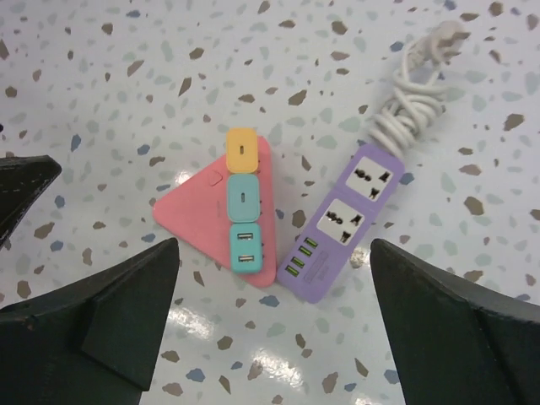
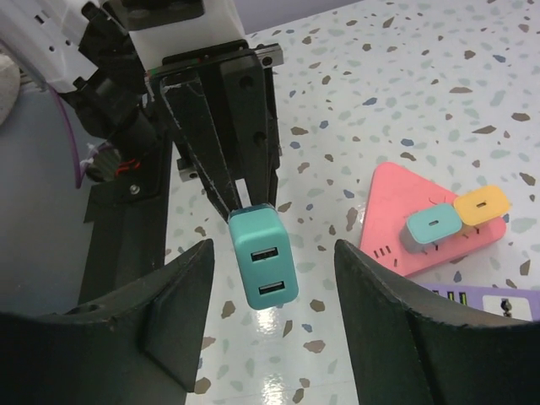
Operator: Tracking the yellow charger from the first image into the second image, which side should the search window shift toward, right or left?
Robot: right
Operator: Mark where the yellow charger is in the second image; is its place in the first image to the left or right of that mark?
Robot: left
